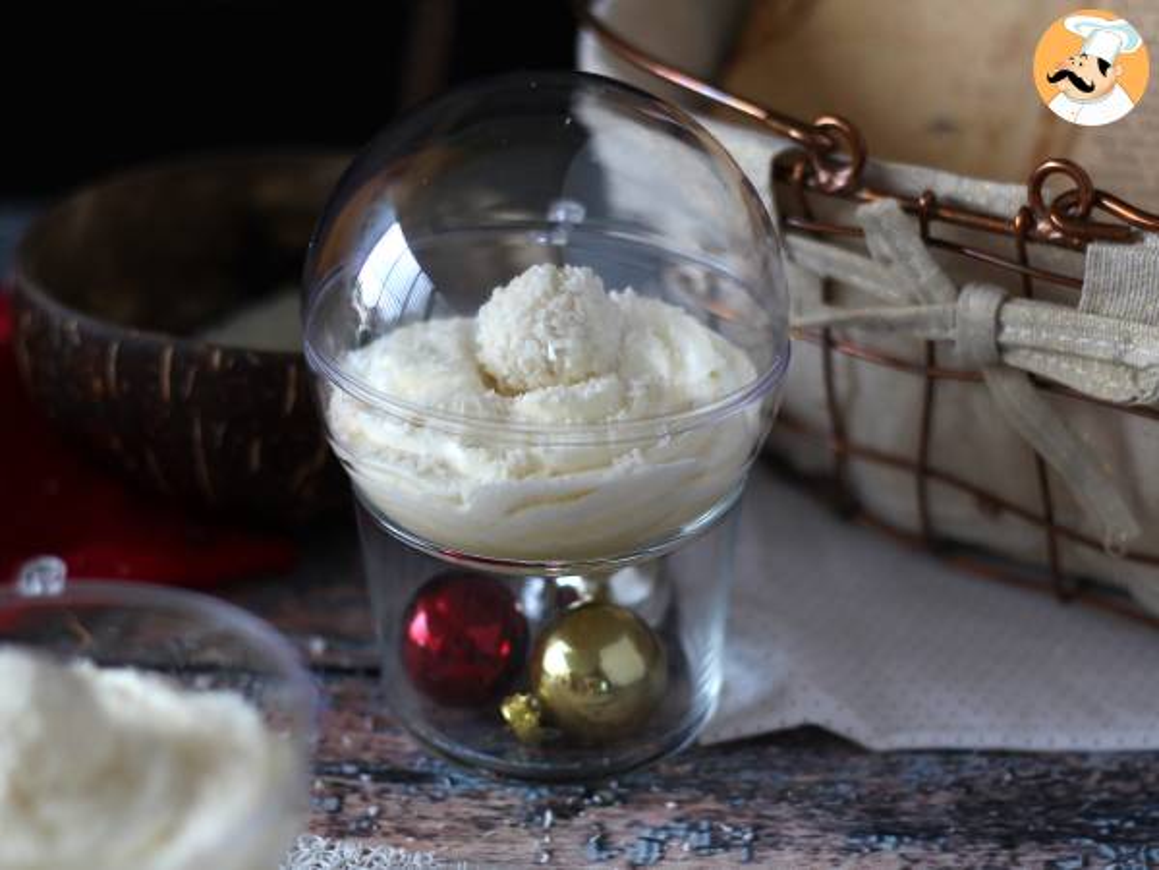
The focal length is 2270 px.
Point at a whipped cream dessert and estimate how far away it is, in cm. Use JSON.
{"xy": [532, 412], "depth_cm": 41.2}
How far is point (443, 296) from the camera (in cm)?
44.2
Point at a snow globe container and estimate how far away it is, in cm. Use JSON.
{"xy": [549, 410], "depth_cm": 41.1}
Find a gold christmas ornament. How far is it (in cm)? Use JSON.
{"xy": [597, 671], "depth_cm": 43.3}
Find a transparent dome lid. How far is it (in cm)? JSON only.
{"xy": [541, 213], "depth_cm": 47.2}
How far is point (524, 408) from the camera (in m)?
0.41
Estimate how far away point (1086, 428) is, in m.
0.45
